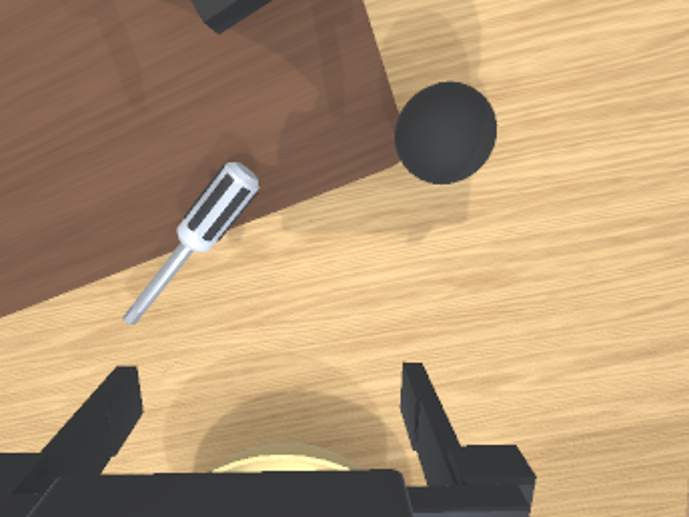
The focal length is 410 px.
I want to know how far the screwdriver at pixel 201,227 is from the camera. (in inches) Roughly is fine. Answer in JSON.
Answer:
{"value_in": 7}
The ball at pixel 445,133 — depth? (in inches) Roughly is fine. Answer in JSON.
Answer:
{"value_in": 6}
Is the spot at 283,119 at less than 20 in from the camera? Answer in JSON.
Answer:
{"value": true}
